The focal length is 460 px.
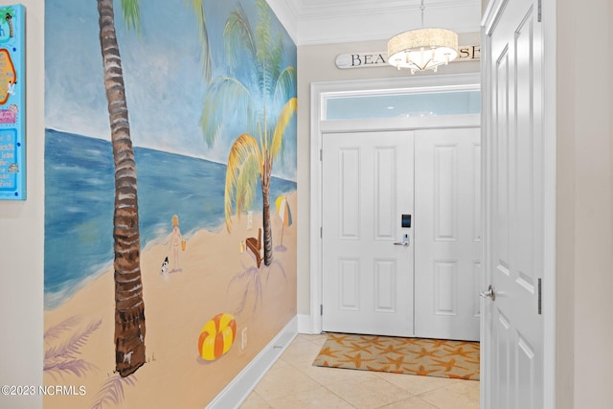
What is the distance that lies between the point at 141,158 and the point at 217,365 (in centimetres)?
127

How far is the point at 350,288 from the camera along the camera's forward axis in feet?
13.9

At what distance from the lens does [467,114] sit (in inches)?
155

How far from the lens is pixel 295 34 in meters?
4.16

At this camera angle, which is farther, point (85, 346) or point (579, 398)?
point (85, 346)

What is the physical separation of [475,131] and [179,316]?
2.95m

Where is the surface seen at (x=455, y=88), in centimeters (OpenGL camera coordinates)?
(129, 100, -399)

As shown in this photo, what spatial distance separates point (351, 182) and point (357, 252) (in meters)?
0.64

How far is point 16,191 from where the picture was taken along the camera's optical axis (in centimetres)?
133

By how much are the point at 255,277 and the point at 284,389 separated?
29.4 inches

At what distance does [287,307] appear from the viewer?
395cm

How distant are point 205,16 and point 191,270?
129cm

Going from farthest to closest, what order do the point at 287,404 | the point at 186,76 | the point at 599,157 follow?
the point at 287,404, the point at 186,76, the point at 599,157

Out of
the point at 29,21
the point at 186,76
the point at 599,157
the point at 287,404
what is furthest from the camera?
the point at 287,404

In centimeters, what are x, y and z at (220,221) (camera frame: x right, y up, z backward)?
(-47, -10, -255)

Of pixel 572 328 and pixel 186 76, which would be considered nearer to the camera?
pixel 572 328

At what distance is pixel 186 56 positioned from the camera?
7.10ft

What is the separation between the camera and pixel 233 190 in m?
2.73

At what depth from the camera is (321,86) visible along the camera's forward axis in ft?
13.8

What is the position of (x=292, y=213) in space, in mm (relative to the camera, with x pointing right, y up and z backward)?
(-123, -76, -4066)

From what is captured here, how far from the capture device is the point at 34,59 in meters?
1.33

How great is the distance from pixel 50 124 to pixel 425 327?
3.54 meters

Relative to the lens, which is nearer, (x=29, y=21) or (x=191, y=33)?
(x=29, y=21)
